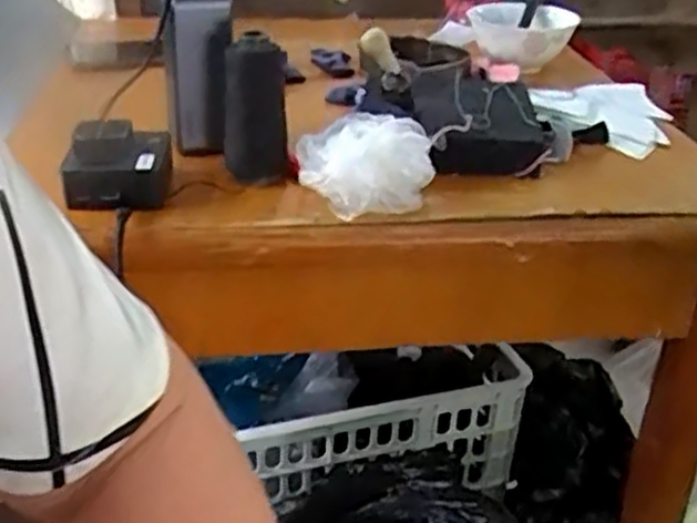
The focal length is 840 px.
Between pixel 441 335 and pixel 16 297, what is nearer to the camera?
pixel 16 297

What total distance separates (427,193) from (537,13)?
464mm

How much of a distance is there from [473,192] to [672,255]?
0.158 meters

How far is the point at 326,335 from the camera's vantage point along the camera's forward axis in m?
0.647

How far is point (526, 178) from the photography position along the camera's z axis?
668 mm

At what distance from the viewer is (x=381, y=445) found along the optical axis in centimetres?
94.4

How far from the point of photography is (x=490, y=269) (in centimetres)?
63.9

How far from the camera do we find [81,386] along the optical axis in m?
0.311

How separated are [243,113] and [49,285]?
357 mm

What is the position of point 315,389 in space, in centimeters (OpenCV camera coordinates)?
(-3.8, 14.6, 96.3)

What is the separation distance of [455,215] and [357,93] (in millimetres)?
253

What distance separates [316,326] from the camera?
2.089ft

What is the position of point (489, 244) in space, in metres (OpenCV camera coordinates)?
(0.104, -0.013, 0.622)

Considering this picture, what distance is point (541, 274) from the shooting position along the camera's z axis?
64.4 centimetres

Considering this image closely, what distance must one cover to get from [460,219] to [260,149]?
159 millimetres

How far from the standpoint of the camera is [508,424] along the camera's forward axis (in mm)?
992

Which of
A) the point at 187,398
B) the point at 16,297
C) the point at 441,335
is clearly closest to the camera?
the point at 16,297

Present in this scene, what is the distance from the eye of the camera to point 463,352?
1083 millimetres

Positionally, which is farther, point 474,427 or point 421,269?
point 474,427

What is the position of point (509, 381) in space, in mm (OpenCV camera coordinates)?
(183, 137, 959)

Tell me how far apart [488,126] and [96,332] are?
0.437m

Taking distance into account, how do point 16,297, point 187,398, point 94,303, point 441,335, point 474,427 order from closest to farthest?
point 16,297 < point 94,303 < point 187,398 < point 441,335 < point 474,427

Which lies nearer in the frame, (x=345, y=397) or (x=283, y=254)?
(x=283, y=254)
